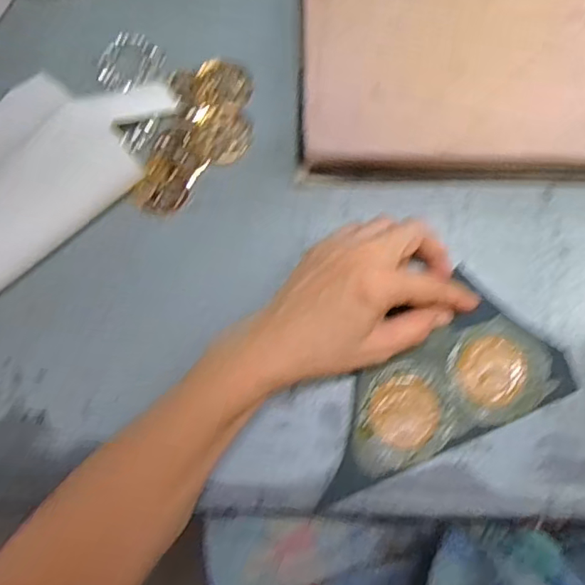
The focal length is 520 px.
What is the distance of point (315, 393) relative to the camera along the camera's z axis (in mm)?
377

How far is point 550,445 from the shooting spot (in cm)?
35.1

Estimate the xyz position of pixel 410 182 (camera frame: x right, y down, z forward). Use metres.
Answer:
(0.092, -0.085, 0.390)

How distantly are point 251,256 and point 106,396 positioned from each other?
13.8 cm

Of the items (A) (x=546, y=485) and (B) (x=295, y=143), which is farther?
(B) (x=295, y=143)

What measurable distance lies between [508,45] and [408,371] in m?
0.25

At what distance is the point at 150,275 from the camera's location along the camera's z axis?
405 mm

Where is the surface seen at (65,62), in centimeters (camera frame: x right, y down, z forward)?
(-18.3, -18.9, 43.4)

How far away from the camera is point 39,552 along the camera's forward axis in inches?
12.95

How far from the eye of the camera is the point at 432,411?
1.176ft

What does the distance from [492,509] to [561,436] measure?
0.07 metres

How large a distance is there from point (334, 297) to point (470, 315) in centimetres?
11.3

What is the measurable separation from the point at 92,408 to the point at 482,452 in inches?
10.63

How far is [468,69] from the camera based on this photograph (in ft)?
1.19

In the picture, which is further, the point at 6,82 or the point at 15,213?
the point at 6,82

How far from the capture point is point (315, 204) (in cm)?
38.9

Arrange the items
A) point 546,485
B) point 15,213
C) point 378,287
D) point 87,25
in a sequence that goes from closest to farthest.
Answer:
point 378,287
point 546,485
point 15,213
point 87,25

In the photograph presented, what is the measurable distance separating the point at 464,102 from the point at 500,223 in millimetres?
95

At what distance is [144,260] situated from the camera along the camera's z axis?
1.332 ft

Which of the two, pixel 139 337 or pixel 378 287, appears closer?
pixel 378 287

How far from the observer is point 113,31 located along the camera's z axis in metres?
0.43

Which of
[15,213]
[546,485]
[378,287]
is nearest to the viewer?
[378,287]

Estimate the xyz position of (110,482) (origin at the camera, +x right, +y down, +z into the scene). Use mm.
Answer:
(-102, 107, 334)
